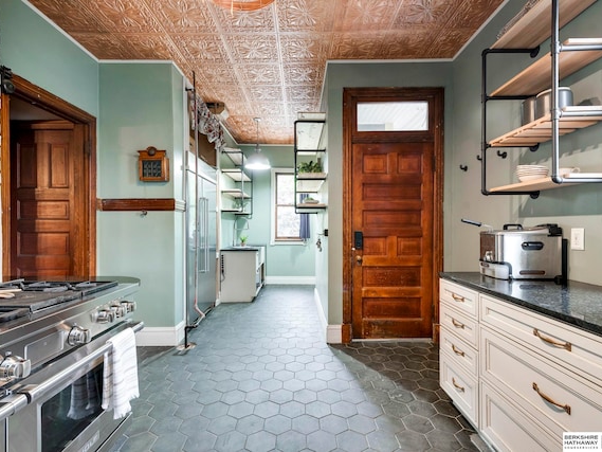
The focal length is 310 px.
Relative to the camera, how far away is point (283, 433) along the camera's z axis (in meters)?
1.74

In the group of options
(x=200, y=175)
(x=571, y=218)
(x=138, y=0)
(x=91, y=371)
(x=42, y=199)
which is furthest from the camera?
(x=200, y=175)

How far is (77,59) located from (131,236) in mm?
1636

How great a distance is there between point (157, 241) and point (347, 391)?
86.7 inches

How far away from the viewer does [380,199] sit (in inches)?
121

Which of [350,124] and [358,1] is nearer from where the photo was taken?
[358,1]

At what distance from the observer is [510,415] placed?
4.54 ft

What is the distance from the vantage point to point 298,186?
15.3ft

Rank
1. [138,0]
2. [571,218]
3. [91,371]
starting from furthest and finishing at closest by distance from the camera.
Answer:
1. [138,0]
2. [571,218]
3. [91,371]

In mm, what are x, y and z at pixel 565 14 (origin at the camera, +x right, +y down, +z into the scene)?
(1421, -1137, 1644)

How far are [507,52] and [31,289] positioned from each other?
2.88 m

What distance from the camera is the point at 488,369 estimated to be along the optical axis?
1.55m

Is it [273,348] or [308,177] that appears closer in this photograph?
[273,348]

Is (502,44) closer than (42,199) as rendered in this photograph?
Yes

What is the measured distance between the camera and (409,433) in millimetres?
1742

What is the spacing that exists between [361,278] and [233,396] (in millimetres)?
1578

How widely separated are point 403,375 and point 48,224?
343 cm

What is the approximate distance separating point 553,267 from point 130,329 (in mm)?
2232

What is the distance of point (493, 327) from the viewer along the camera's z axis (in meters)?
1.51

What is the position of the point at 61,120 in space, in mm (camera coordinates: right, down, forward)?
(-2237, -990, 2856)

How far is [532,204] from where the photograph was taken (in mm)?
1960

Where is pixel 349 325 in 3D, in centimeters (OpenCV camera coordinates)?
(49, 99, 306)

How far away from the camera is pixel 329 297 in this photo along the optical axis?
3088 mm
